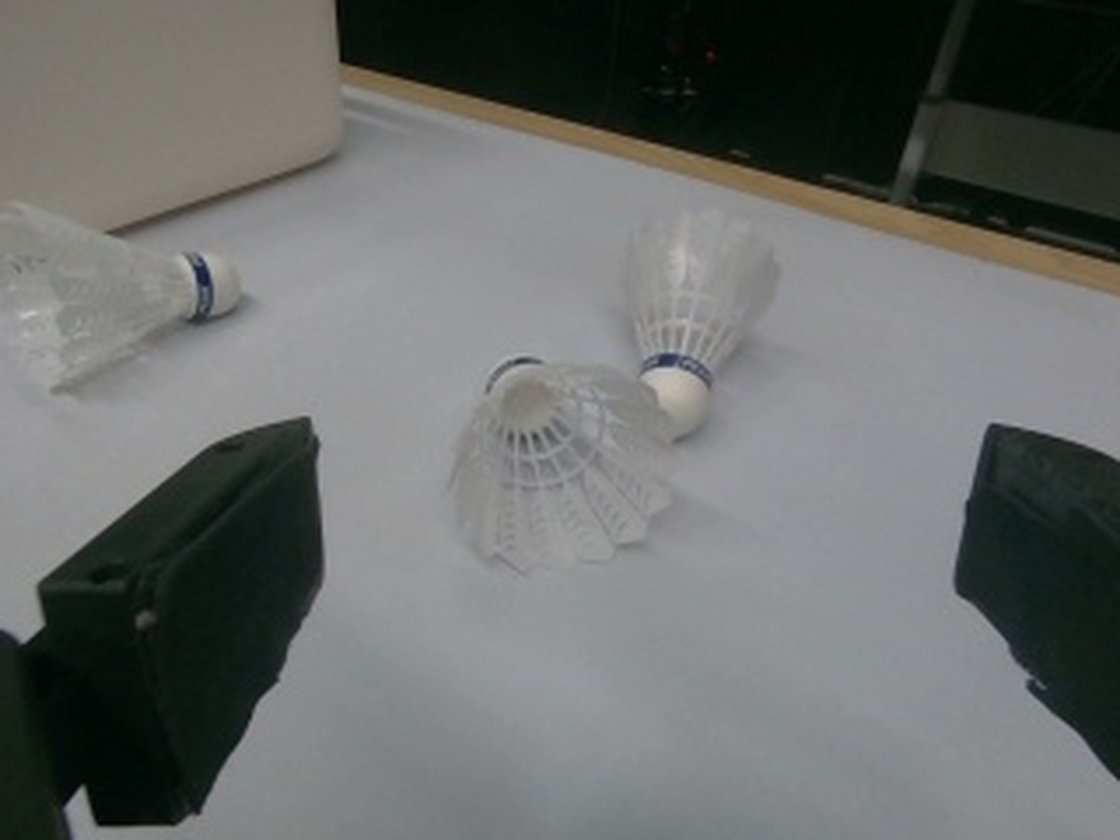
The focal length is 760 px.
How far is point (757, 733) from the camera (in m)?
0.188
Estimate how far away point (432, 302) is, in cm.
33.9
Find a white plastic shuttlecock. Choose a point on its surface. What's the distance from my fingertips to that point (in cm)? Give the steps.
Where the fingertips would meet: pixel (622, 463), depth: about 11.2 cm
White plastic shuttlecock: pixel (96, 292), depth: about 25.7 cm
Ahead = object depth - fingertip depth = 25.7 - 11.2 = 14.5 cm
Right of the fingertips: about -16.7 cm
Down from the fingertips: about -5.0 cm
Total distance = sqrt(ahead^2 + right^2 + down^2) = sqrt(14.5^2 + (-16.7)^2 + (-5.0)^2) = 22.7 cm
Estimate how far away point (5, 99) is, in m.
0.300
